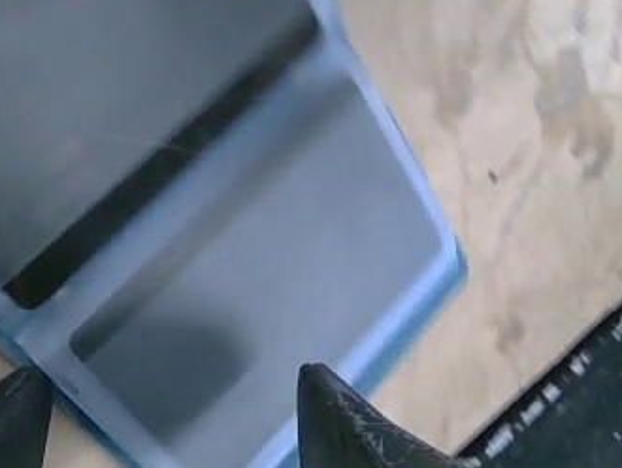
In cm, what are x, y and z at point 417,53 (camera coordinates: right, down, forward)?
(2.6, -4.5, 19.2)

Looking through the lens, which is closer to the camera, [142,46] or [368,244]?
[142,46]

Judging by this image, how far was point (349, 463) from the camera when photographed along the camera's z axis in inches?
3.81

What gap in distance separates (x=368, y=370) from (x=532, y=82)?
3.83 inches

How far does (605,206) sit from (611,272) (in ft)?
0.084

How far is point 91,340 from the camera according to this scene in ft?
0.458

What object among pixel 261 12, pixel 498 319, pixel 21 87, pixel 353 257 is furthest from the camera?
pixel 498 319

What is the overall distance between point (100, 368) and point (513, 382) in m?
0.151

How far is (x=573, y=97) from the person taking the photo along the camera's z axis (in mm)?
235

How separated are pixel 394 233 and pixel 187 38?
7.1cm

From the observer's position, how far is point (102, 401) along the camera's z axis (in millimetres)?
144

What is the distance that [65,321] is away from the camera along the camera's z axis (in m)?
0.135

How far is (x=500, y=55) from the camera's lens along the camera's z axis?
0.693 ft

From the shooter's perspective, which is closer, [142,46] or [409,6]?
[142,46]

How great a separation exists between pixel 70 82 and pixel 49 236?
0.093 ft

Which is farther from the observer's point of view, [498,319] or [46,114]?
[498,319]

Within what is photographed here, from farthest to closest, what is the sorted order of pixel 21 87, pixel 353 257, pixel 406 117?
pixel 406 117
pixel 353 257
pixel 21 87

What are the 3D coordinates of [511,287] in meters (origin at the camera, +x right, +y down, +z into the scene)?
(0.061, 0.017, 0.235)

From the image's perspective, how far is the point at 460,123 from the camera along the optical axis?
0.207m

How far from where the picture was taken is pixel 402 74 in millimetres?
190

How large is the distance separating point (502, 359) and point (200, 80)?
14.5 cm

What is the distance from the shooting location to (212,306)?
15.4 centimetres

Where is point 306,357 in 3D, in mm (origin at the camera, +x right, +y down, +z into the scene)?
(-1, 28, 170)
